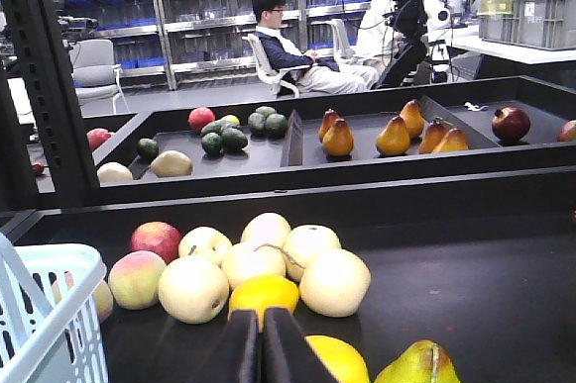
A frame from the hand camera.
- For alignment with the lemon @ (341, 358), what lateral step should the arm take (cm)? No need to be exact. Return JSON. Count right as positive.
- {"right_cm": 8}
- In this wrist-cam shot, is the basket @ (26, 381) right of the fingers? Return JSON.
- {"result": false}
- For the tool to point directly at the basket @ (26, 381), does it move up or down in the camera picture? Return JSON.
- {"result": "down"}
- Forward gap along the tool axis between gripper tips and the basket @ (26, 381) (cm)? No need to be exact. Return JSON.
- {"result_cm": 18}
